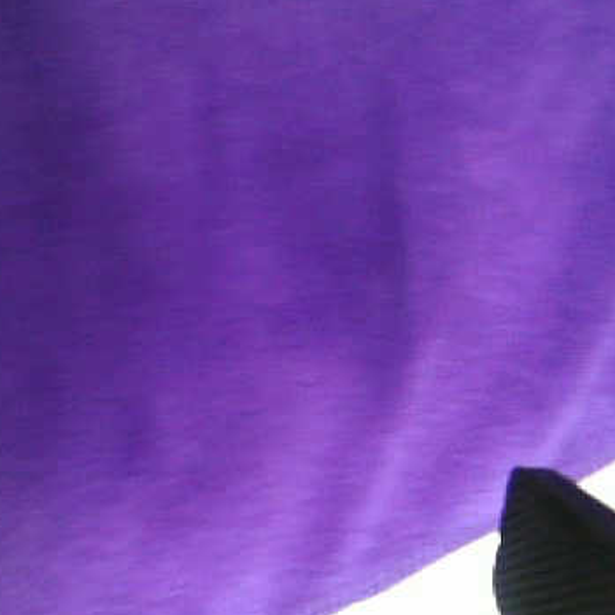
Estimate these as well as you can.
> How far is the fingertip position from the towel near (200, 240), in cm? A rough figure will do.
4 centimetres
